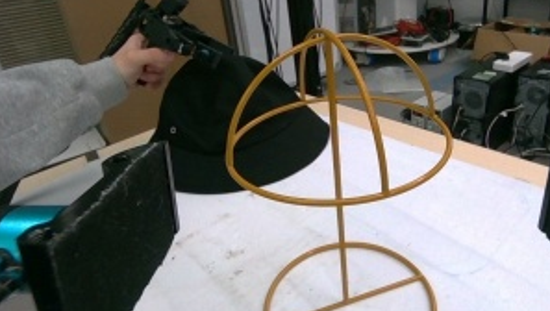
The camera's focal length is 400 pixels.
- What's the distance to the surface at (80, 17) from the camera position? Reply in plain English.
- Along the camera's viewing axis, the surface at (80, 17) is 187.3 cm out.
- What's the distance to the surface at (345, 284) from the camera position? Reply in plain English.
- Along the camera's viewing axis, the surface at (345, 284) is 36.3 cm out.
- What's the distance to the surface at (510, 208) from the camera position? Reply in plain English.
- Along the camera's viewing axis, the surface at (510, 208) is 45.5 cm out.
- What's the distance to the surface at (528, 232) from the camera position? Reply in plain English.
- Along the camera's viewing axis, the surface at (528, 232) is 41.7 cm out.
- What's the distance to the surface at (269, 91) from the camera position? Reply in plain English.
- Along the camera's viewing axis, the surface at (269, 91) is 65.7 cm out.
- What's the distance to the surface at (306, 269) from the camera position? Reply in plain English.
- Along the camera's viewing axis, the surface at (306, 269) is 42.7 cm out.
